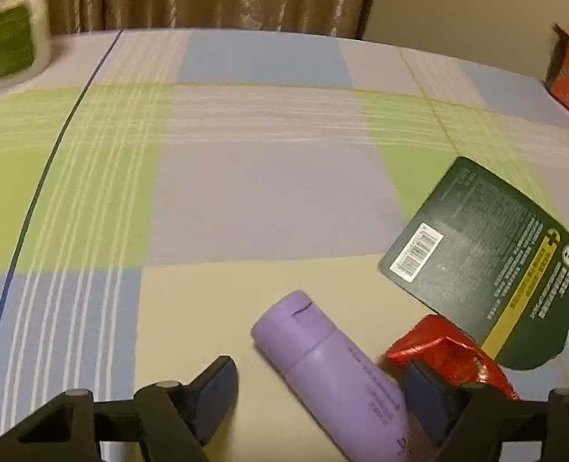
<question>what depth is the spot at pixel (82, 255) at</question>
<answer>~19.4 cm</answer>
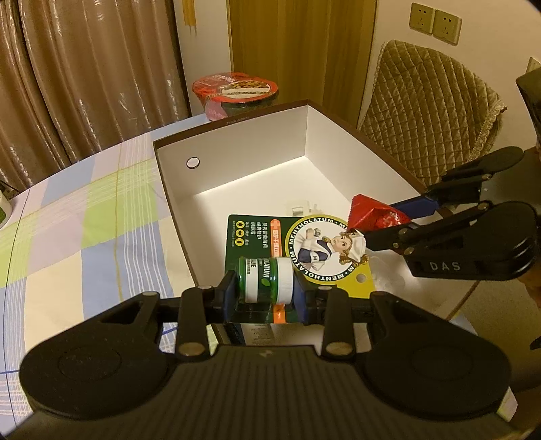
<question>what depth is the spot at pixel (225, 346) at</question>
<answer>~6.1 cm</answer>
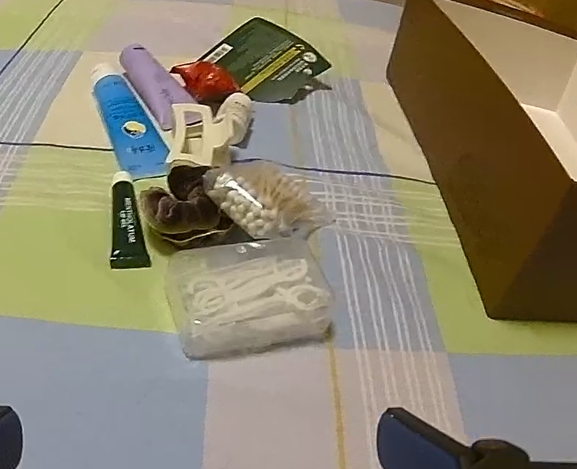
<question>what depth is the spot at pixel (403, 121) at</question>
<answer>~53.1 cm</answer>
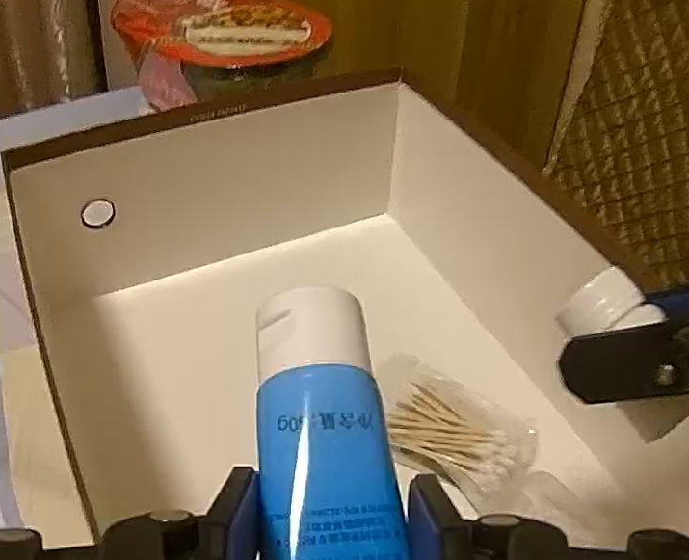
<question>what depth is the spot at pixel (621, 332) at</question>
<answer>~17.6 cm</answer>
